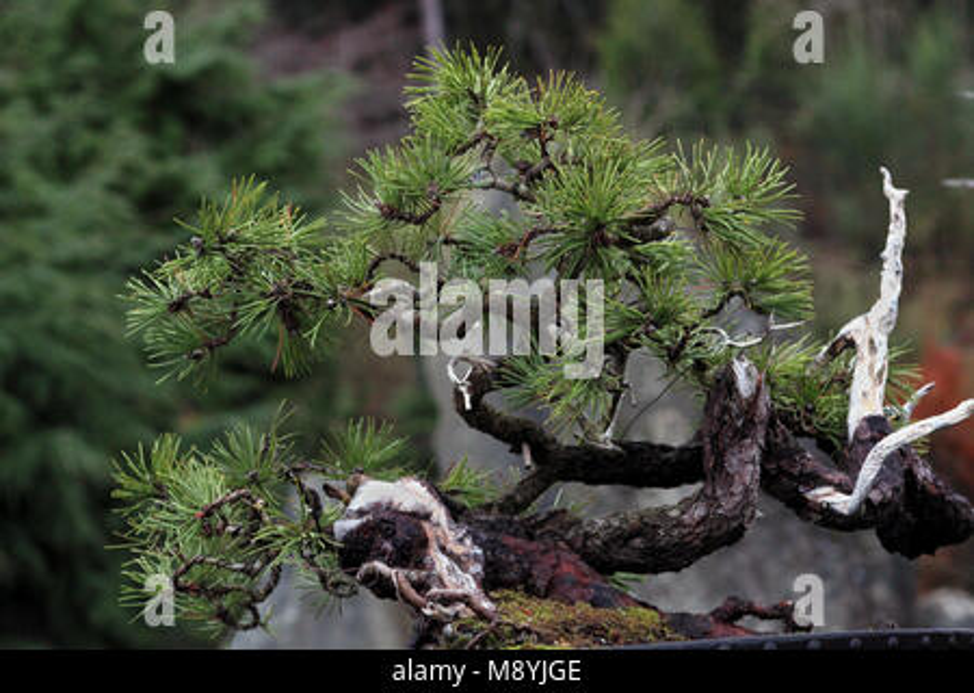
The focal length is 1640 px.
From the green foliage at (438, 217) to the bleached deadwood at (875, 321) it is 30.8 centimeters.
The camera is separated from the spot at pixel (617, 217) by 105.7 centimeters.
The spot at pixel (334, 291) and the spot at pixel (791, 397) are 33.4 centimeters apart.
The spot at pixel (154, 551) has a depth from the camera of 110.1 centimeters.
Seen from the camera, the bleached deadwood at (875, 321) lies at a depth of 112.3 centimeters.
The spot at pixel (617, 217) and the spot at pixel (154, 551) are 38.2 centimeters apart.
